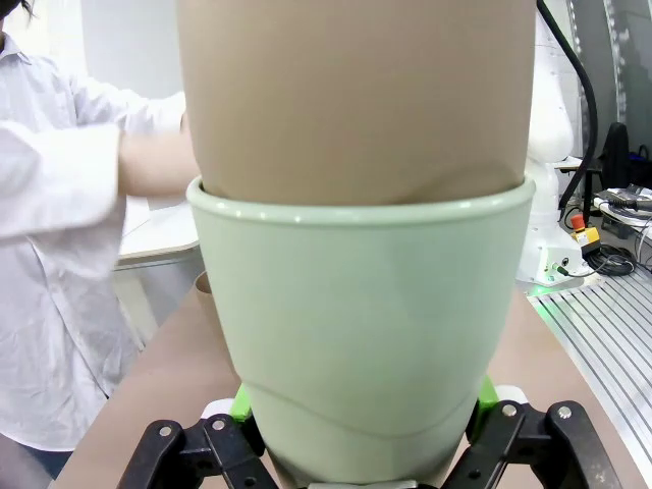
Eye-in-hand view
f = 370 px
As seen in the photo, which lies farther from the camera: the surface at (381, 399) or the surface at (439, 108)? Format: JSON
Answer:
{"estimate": "surface at (381, 399)"}
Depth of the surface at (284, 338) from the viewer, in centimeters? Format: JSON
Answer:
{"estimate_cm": 6.7}
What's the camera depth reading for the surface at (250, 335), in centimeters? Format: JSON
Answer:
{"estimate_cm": 7.2}
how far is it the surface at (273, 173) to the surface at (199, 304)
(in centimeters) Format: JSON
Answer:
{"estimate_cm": 64.4}
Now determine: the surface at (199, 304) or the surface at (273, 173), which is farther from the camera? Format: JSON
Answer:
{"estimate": "surface at (199, 304)"}
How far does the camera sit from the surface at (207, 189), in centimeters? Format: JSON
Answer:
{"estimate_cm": 6.7}
